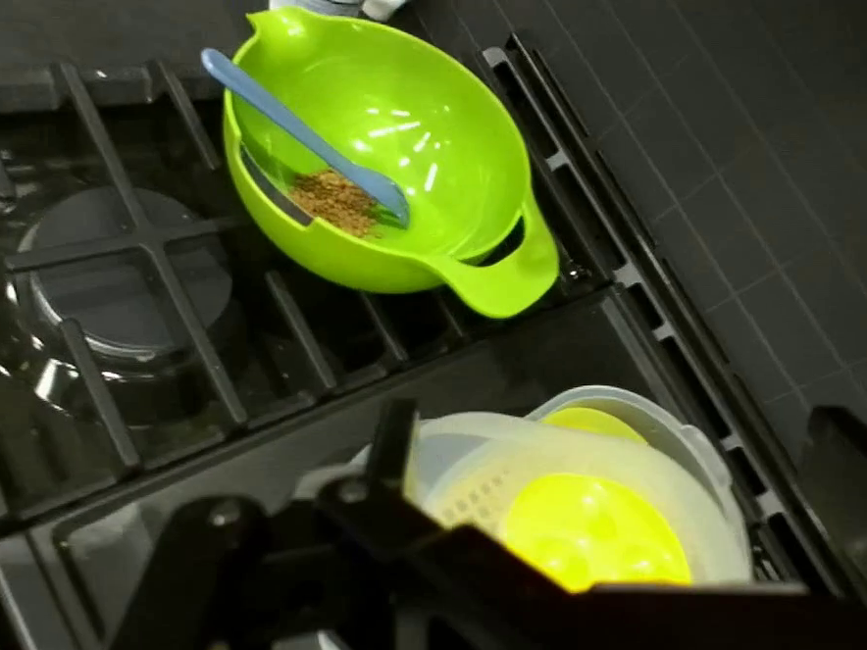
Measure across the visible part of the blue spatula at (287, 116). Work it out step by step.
True span ≈ 15.3 cm
Edge pixels: (204, 50), (409, 214)
Span in pixels = √((409 − 204)² + (214 − 50)²) = 263 px
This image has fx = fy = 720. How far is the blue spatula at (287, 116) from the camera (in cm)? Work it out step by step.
Distance = focal length × true span / span in pixels = 720 × 15.3 / 263 = 41.9 cm
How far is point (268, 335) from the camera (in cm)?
45.6
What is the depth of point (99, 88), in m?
0.444
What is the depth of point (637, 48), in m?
0.624
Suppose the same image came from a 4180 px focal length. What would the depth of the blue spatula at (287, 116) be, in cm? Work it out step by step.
Distance = focal length × true span / span in pixels = 4180 × 15.3 / 263 = 243.2 cm
